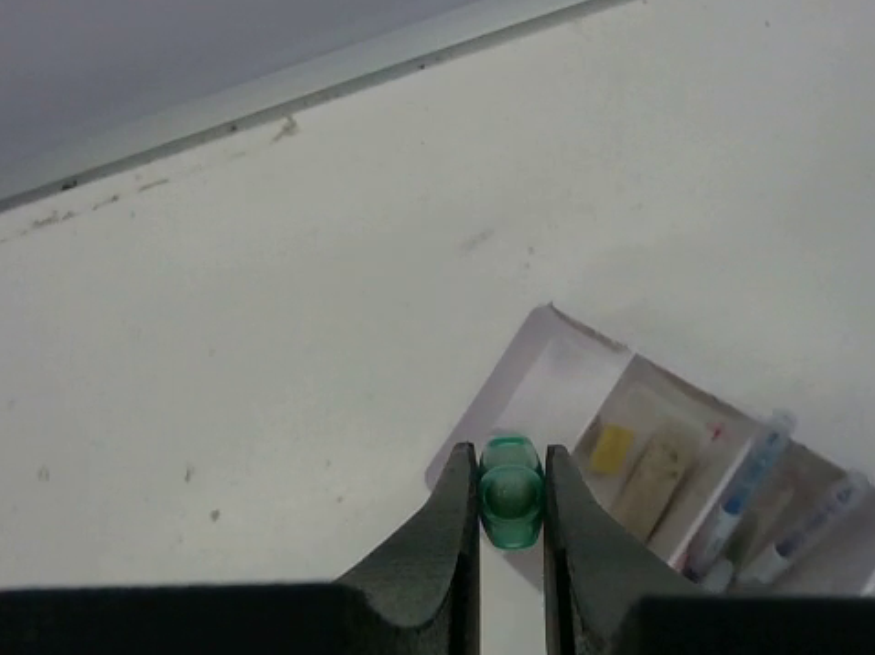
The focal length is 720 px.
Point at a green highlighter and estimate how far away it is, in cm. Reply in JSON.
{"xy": [511, 496], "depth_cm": 13.0}
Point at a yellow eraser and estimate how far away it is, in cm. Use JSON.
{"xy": [608, 447], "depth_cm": 32.5}
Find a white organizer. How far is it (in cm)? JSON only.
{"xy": [557, 383], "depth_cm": 34.2}
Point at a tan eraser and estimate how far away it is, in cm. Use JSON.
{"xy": [663, 469], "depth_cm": 34.0}
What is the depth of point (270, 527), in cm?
38.0
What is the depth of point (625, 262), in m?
0.37
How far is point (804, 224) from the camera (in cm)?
35.7
